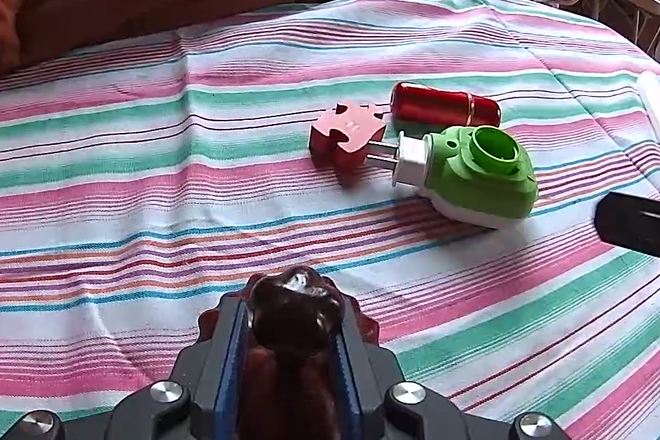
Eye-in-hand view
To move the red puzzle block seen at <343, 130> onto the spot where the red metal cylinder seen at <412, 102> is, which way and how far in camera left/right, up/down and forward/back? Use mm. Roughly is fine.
47 millimetres right, 22 millimetres up, 20 millimetres forward
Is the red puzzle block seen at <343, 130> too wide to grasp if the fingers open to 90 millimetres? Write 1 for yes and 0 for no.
0
